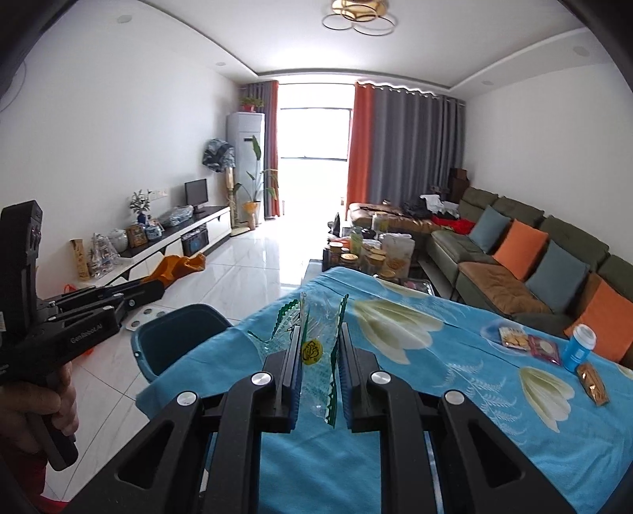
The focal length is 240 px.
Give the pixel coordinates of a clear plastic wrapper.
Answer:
[314,348]

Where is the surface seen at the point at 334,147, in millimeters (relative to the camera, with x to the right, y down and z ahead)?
(264, -2100, 3639)

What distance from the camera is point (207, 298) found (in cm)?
176.2

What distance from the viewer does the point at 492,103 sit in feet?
6.620

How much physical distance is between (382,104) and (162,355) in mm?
4038

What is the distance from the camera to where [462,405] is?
0.180ft

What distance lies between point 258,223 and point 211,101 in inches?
80.04

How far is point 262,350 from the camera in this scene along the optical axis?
316mm

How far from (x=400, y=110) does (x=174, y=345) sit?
13.330 ft

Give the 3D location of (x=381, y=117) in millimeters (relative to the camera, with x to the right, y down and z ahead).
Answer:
(967, -2432, 3103)

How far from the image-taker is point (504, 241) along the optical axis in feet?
5.524

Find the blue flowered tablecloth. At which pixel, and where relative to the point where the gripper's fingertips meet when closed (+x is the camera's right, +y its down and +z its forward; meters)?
(435,375), offset (0.155, 0.099, 0.151)

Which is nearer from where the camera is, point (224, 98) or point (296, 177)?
point (224, 98)

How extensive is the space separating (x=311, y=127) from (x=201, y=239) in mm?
2629

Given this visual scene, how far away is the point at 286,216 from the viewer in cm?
410.9

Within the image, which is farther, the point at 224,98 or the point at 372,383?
the point at 224,98

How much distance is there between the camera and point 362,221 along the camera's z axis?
2.374m

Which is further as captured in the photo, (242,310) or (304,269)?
(304,269)

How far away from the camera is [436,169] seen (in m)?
3.327
